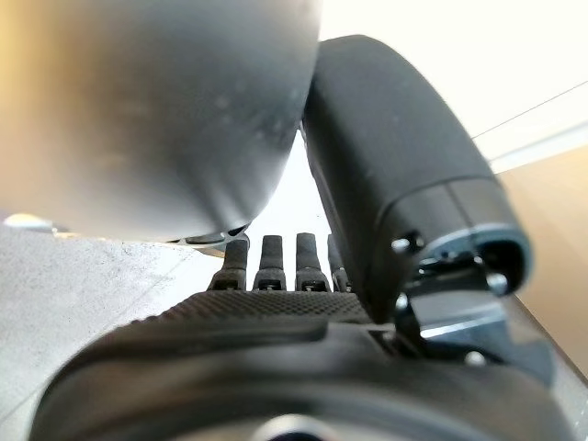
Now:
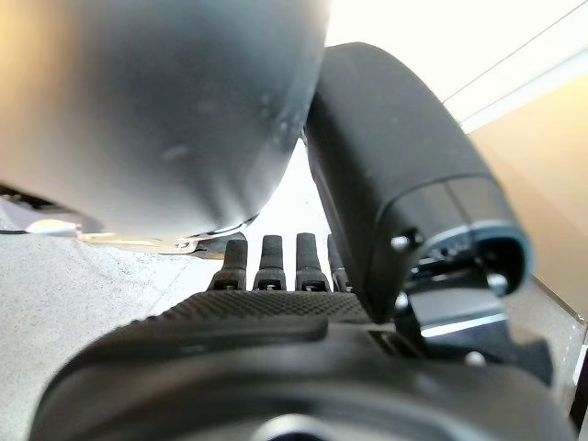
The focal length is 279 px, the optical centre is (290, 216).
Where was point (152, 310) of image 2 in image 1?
[145, 294]
